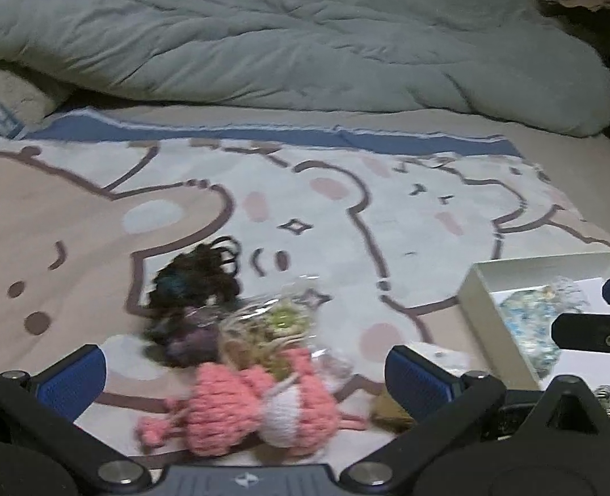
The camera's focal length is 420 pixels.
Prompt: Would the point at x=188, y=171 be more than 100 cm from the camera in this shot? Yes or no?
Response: No

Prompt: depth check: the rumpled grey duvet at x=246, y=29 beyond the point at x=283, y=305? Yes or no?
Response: Yes

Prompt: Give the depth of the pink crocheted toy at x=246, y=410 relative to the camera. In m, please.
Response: 0.257 m or so.

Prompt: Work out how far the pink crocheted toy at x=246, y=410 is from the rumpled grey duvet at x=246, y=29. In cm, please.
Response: About 69.1 cm, straight-line.

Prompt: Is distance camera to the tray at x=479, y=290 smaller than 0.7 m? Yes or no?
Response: Yes

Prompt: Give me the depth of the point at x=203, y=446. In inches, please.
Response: Close to 9.4 in.

